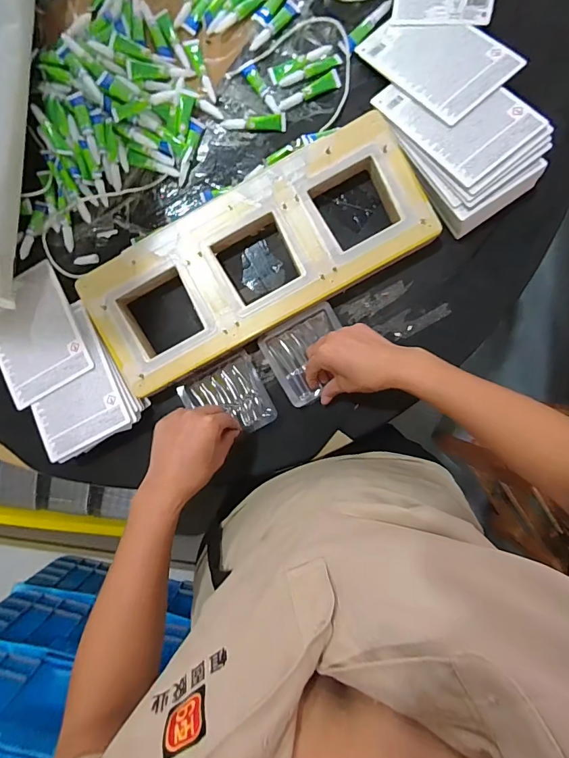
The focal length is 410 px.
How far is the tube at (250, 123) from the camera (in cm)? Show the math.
Opposite edges: (220, 123), (286, 122)
Actual span ≈ 8.4 cm
Apparent span = √((286 − 220)² + (123 − 122)²) = 66 px
Distance = focal length × actual span / apparent span = 410 × 8.4 / 66 = 52.2 cm
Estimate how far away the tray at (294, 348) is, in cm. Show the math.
Opposite edges: (276, 328), (317, 399)
Actual span ≈ 10.5 cm
Apparent span = √((317 − 276)² + (399 − 328)²) = 82 px
Distance = focal length × actual span / apparent span = 410 × 10.5 / 82 = 52.5 cm
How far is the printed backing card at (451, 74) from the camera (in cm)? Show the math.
Opposite edges: (386, 22), (487, 97)
Actual span ≈ 15.1 cm
Apparent span = √((487 − 386)² + (97 − 22)²) = 126 px
Distance = focal length × actual span / apparent span = 410 × 15.1 / 126 = 49.1 cm
